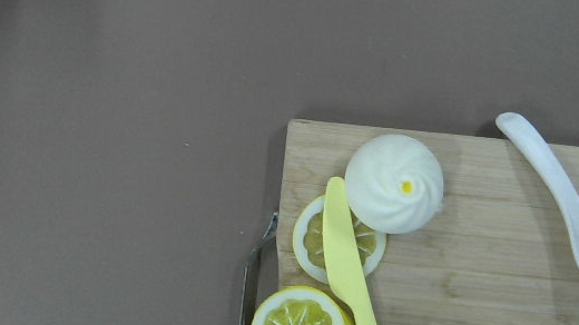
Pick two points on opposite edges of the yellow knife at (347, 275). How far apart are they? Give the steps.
Actual span ≈ 2.1 cm
Opposite edges: (328, 280), (362, 272)
Apparent span = √((362 − 328)² + (280 − 272)²) = 35 px
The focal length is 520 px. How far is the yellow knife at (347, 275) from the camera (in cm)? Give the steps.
Depth = focal length × actual span / apparent span = 520 × 2.1 / 35 = 31.2 cm
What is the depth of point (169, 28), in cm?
34.3
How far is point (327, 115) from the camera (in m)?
0.34
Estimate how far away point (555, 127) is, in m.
0.34
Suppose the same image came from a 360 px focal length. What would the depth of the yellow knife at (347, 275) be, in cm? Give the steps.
Depth = focal length × actual span / apparent span = 360 × 2.1 / 35 = 21.6 cm
